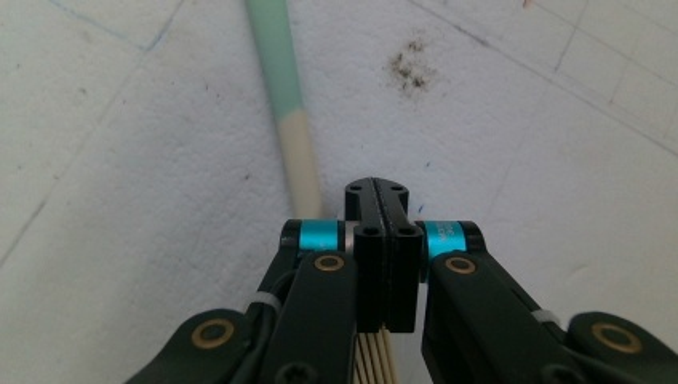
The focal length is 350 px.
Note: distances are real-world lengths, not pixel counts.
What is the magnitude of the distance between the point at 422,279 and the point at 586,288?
0.080 metres

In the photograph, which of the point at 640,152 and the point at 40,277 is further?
the point at 640,152

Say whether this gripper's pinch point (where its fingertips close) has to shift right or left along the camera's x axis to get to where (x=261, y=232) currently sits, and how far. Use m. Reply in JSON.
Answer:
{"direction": "left", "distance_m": 0.034}

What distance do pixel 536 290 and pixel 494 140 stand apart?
0.053 meters

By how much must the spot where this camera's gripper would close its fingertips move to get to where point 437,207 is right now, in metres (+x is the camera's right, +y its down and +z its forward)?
(0.023, -0.002, 0.003)

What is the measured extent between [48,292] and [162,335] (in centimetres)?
3.5

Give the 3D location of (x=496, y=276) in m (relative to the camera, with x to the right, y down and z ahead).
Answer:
(0.029, 0.015, 0.064)

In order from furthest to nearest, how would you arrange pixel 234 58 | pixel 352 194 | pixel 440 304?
1. pixel 234 58
2. pixel 352 194
3. pixel 440 304

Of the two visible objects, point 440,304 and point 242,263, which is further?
point 242,263

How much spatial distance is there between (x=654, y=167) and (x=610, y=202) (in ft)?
0.076

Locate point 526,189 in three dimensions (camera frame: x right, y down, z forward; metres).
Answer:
(0.065, -0.001, 0.121)

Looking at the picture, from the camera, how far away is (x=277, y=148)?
11.4cm

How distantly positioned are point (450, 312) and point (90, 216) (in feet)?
0.348

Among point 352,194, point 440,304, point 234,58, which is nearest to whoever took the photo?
point 440,304

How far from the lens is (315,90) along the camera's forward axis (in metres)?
0.117

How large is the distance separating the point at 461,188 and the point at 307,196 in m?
0.052

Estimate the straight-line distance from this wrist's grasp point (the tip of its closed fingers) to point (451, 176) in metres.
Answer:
0.032

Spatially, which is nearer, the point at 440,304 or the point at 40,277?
the point at 440,304

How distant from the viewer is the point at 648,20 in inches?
5.28

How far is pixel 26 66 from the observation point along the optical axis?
0.357ft

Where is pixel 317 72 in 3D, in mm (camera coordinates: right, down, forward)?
(-7, -41, 118)

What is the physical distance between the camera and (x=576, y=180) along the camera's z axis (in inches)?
4.84

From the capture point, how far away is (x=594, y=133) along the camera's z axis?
126 millimetres

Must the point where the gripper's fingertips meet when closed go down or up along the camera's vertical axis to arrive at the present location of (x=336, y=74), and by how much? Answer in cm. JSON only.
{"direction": "up", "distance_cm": 4.8}

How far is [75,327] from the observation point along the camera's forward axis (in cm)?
10.1

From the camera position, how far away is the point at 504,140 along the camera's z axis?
12.2cm

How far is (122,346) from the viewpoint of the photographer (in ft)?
0.333
